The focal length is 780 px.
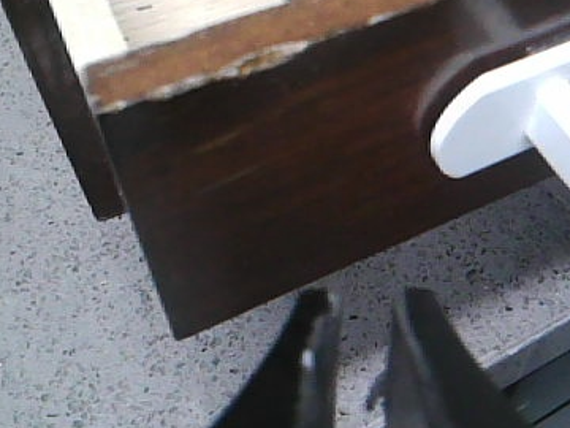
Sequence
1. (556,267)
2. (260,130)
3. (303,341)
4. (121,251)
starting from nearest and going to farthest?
(303,341), (260,130), (556,267), (121,251)

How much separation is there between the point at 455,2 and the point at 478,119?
0.025 metres

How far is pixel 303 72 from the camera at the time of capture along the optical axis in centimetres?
11.9

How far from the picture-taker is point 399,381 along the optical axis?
106 mm

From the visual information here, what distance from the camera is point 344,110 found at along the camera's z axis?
0.129 meters

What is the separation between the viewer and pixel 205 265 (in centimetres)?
14.6

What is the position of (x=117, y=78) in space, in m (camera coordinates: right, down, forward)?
(-0.023, -0.019, 0.111)

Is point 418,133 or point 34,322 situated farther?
point 34,322

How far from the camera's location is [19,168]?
1.116ft

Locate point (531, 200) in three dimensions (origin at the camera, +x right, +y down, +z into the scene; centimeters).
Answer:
(9.9, -0.5, 30.7)

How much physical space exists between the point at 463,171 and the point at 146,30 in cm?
12.6

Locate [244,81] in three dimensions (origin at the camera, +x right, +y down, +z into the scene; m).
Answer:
(-0.006, -0.020, 0.115)

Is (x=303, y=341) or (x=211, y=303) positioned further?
(x=211, y=303)

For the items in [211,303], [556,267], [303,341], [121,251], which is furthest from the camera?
[121,251]

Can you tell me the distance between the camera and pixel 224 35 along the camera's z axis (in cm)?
11.5

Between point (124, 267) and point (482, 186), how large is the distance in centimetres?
17.9

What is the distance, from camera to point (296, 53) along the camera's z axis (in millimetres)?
115

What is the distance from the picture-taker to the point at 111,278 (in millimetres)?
310

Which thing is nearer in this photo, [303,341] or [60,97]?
[303,341]

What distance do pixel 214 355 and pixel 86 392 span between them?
4.4 cm

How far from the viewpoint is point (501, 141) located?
0.146 meters

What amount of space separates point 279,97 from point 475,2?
0.036 metres

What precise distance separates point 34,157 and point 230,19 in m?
0.247
